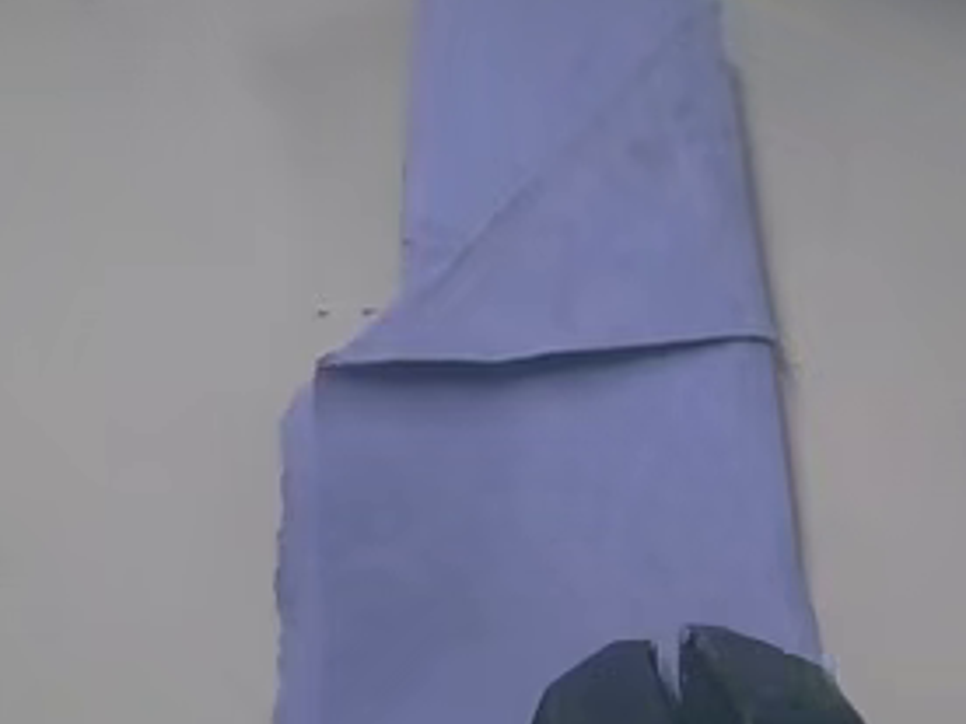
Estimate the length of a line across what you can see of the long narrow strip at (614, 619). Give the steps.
Physical span ≈ 4.3 cm
Endpoints: (279, 609), (814, 625)
Span in pixels = √((814 − 279)² + (625 − 609)²) = 535 px
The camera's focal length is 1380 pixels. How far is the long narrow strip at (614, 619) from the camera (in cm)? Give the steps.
Distance from the camera = focal length × physical span / span in pixels = 1380 × 4.3 / 535 = 11.1 cm
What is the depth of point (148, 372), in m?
0.127
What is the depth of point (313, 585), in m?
0.112
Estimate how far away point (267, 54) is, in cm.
15.0
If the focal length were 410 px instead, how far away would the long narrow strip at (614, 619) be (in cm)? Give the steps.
Distance from the camera = focal length × physical span / span in pixels = 410 × 4.3 / 535 = 3.3 cm
